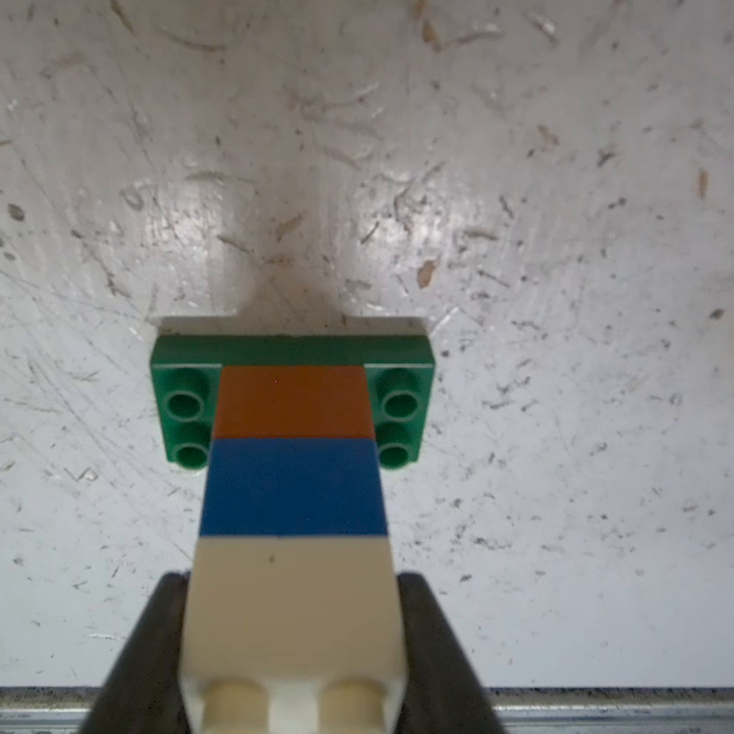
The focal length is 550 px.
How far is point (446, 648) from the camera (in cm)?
7.4
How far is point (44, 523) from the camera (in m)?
0.166
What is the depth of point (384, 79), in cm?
9.6
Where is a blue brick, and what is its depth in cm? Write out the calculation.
Pixel: (282, 486)
Opposite edges: (205, 487), (380, 487)
Apparent size = 380 − 205 = 175 px
Real size ≈ 3.0 cm
Distance = focal length × real size ÷ apparent size = 550 × 3.0 ÷ 175 = 9.4 cm
